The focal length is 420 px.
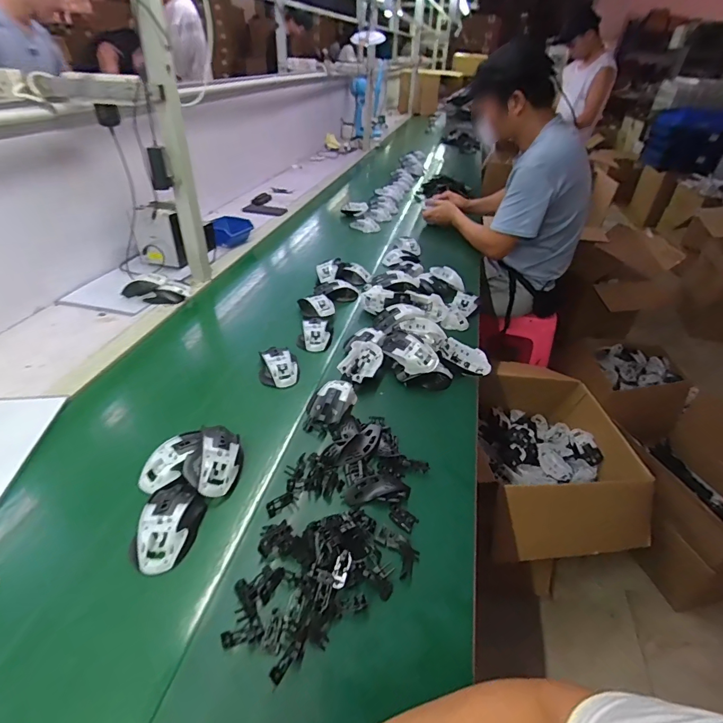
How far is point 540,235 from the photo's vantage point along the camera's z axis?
1.23 meters

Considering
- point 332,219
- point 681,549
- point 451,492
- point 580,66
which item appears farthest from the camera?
point 580,66

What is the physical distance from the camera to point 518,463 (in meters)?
1.11

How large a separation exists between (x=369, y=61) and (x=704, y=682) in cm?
254.9

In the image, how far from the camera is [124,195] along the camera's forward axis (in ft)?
3.40

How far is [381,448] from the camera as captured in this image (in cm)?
66.9

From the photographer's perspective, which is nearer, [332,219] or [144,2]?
[144,2]

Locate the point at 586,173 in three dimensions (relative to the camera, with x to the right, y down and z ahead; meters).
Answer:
(0.632, -0.528, 1.180)

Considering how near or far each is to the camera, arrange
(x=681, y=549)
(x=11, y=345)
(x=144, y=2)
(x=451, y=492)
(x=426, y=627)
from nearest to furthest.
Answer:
(x=426, y=627), (x=451, y=492), (x=144, y=2), (x=11, y=345), (x=681, y=549)

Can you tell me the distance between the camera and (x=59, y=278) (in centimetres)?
99.2

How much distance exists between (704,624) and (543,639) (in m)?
0.39

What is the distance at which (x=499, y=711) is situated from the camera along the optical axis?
0.35 m

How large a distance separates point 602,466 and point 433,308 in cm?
67.7

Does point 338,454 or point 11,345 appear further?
point 11,345

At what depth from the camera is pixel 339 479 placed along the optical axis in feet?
2.03

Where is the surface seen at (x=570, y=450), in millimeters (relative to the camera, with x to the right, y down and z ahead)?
(594, 254, 1193)

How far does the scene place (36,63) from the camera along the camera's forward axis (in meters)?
1.39

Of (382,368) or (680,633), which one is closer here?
(382,368)

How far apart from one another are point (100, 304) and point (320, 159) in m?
1.50

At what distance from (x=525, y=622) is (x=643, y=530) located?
362 millimetres

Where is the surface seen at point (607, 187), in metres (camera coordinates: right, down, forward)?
(0.857, -0.607, 1.464)

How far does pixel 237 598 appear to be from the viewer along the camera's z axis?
0.48 m

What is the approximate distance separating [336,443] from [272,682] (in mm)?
312
